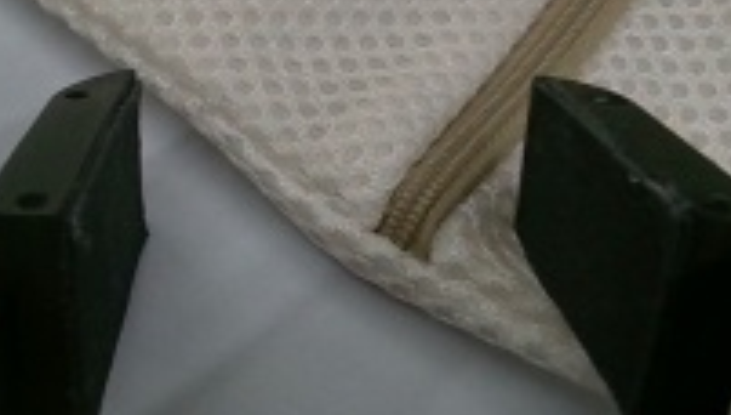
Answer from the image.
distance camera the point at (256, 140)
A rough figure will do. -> ~0.13m
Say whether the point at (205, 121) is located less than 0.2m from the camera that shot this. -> yes
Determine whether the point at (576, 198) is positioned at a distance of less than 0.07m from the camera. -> no
